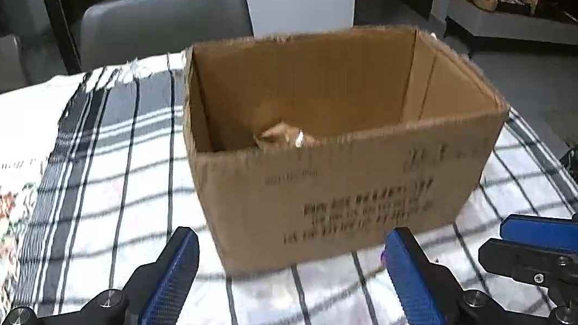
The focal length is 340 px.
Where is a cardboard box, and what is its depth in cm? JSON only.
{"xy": [288, 199], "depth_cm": 21.7}
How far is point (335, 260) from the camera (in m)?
0.297
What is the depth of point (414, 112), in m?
0.364
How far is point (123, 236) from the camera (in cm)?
31.3
